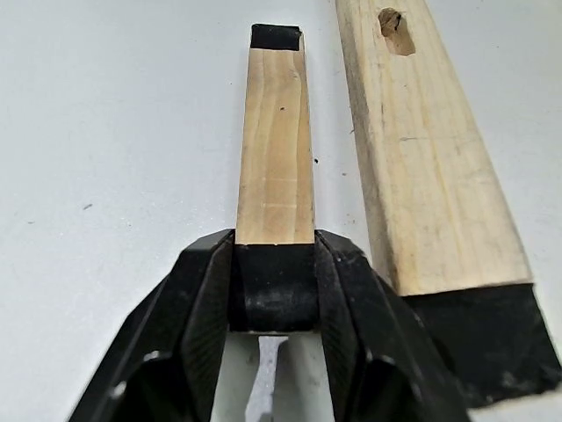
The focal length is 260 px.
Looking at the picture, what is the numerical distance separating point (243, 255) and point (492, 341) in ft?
0.27

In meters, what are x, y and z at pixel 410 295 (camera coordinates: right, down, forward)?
(0.042, 0.023, 0.086)

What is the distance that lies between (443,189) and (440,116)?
3.7cm

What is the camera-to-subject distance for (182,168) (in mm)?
126

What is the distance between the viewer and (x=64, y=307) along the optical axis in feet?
0.33

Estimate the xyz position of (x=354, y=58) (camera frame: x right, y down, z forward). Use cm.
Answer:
(3.7, -8.4, 13.5)

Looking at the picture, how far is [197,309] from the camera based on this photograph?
2.39 inches

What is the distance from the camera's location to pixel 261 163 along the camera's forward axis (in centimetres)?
11.0

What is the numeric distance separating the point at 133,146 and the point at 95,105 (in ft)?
0.11

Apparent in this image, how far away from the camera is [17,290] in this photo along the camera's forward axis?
0.10m

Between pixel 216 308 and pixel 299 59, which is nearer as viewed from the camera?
pixel 216 308

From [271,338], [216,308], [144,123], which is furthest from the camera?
[144,123]

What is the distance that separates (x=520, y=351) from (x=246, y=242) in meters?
0.09

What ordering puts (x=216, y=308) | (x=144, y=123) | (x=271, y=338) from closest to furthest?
(x=216, y=308) → (x=271, y=338) → (x=144, y=123)

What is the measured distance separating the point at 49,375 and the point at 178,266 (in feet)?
0.23

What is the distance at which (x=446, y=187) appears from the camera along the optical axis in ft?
0.32

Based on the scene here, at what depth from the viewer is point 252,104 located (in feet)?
0.40

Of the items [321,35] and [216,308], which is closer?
[216,308]

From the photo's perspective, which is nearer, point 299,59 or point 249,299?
point 249,299

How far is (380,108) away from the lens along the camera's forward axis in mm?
116

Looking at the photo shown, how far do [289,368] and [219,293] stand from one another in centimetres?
4.4

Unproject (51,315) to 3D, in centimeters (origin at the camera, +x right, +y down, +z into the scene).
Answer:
(-8.5, 3.4, 9.9)

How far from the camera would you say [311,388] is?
9.3 centimetres
